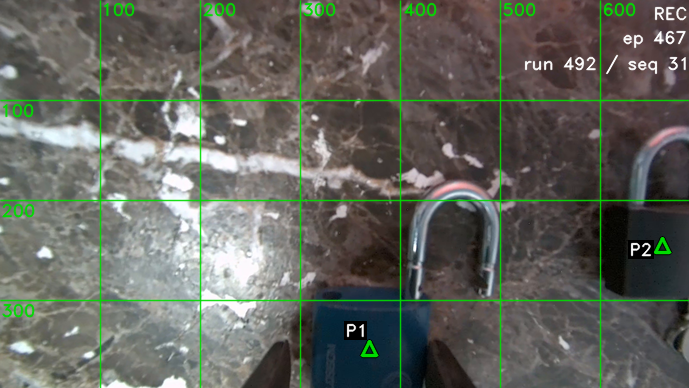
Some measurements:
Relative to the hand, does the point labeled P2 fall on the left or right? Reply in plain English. That's right.
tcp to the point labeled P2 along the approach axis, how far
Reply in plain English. 10 millimeters along the approach axis.
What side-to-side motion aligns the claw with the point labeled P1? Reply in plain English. It's 6 millimeters to the right.
